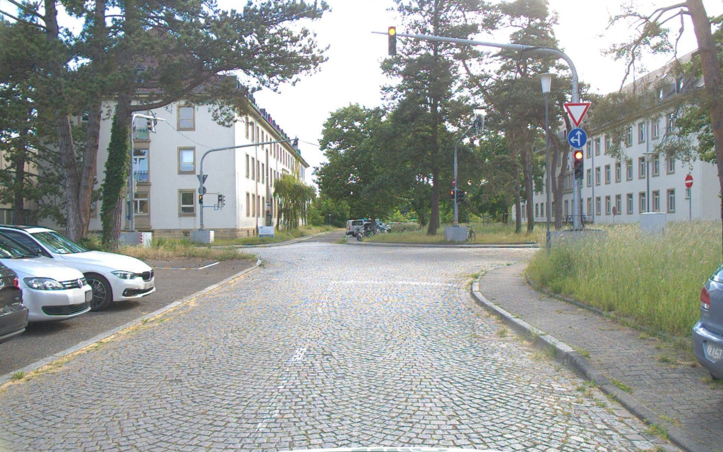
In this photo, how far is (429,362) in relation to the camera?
689cm

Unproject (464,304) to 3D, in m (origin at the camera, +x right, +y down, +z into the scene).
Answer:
(1.89, 1.53, 11.89)

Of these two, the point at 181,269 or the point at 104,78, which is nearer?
the point at 181,269

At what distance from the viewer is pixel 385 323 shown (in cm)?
934

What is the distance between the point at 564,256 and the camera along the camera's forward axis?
13.2 meters

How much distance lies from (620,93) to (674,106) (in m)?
2.58

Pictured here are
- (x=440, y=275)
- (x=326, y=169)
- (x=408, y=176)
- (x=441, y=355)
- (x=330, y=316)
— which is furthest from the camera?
(x=326, y=169)

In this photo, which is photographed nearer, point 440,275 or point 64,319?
point 64,319

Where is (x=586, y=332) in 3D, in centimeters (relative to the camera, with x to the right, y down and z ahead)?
(289, 138, 803)

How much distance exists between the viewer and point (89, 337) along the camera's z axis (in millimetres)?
8908

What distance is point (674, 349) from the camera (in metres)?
6.73

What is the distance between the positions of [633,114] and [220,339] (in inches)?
738

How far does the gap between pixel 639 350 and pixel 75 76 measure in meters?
18.6

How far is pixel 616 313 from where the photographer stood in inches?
344

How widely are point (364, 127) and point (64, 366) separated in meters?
55.8

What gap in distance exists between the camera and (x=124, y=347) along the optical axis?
8175 millimetres

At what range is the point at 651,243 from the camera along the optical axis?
1052 centimetres

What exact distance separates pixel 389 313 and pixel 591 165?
73.1 meters

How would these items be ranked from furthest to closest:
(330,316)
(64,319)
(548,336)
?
(330,316) > (64,319) > (548,336)

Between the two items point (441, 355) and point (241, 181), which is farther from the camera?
point (241, 181)

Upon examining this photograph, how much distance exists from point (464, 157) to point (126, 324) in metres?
35.7

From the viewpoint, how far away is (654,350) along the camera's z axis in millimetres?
6808

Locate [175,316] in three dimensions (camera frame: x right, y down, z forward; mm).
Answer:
(-3544, 1653, 11218)
